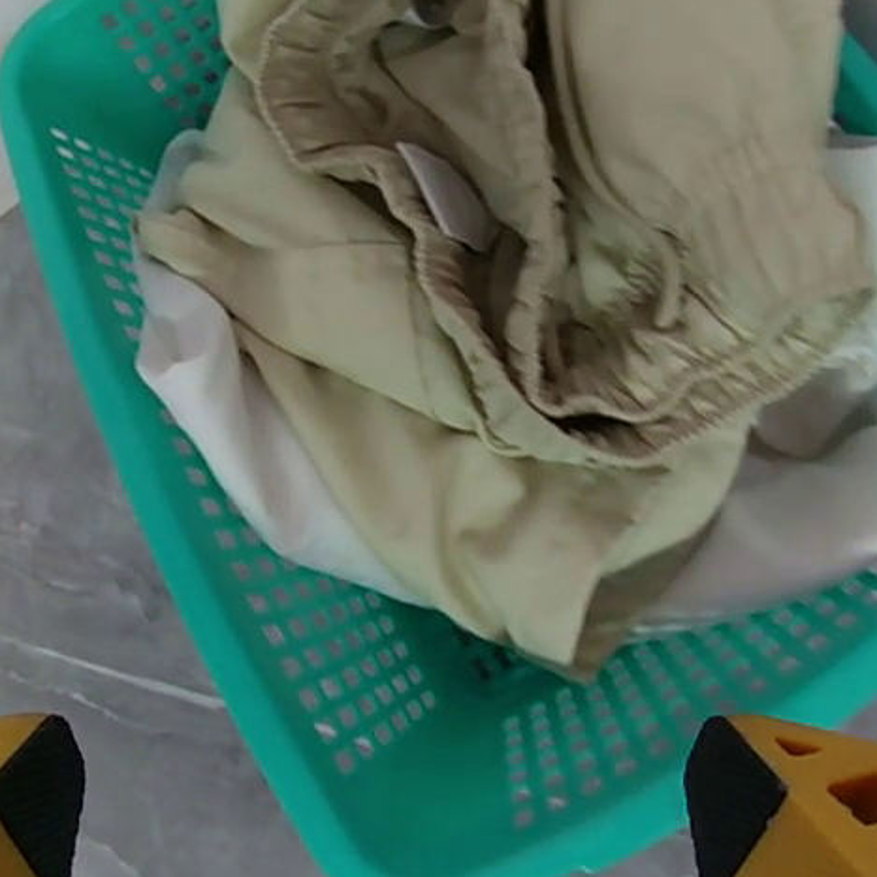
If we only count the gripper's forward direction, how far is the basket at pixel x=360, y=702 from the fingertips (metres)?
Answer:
approx. 0.099 m
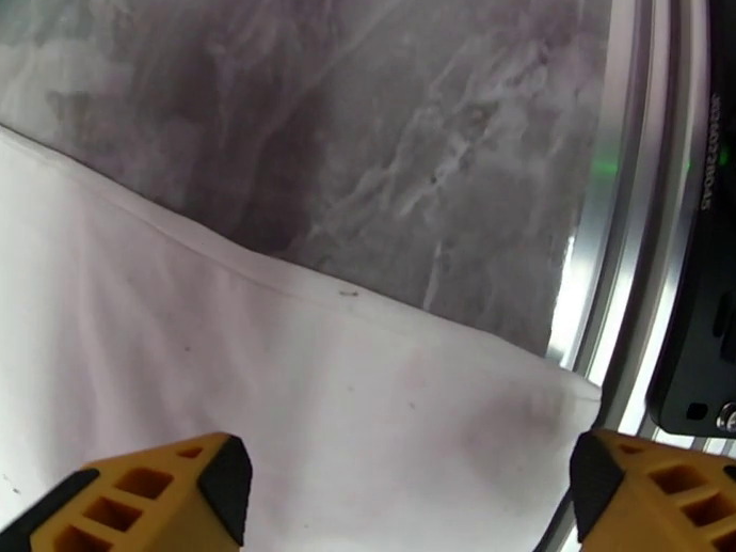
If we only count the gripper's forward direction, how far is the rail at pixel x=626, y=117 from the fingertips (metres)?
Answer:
approx. 0.080 m
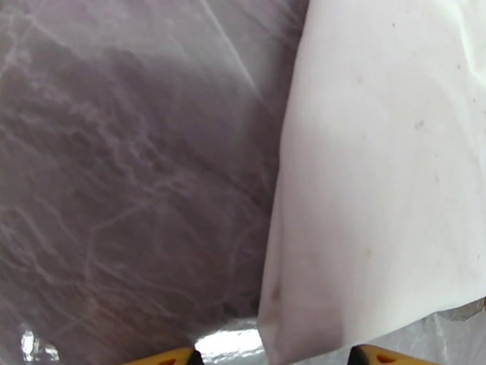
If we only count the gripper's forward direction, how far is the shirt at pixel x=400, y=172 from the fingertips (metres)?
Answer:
approx. 0.043 m
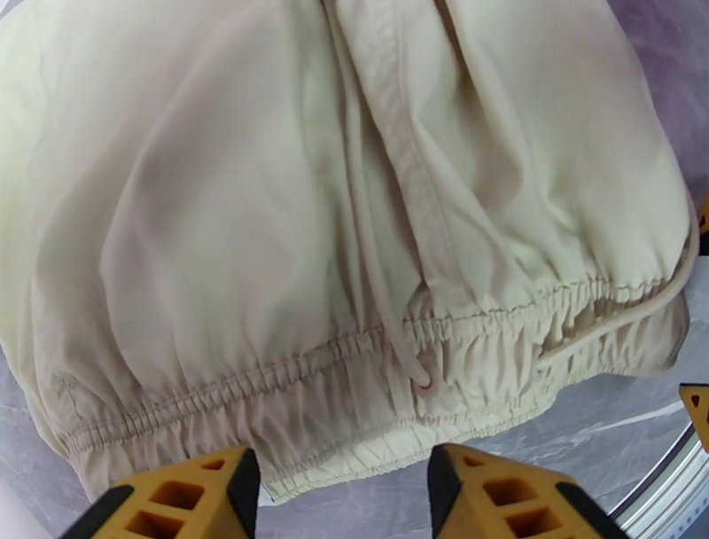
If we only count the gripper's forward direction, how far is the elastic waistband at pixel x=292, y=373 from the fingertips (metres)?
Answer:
approx. 0.037 m
